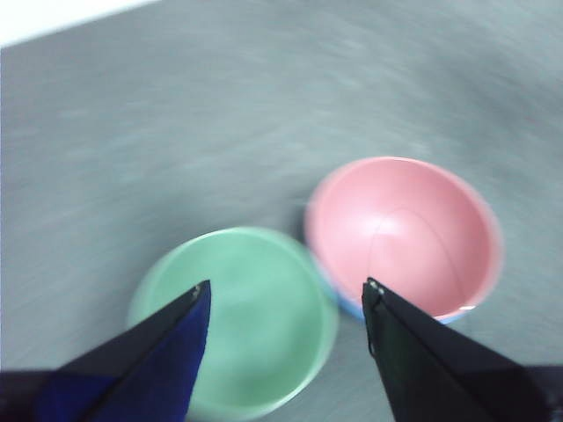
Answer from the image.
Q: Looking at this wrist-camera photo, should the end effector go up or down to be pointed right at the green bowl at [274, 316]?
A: down
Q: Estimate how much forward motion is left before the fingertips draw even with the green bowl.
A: 7.8 inches
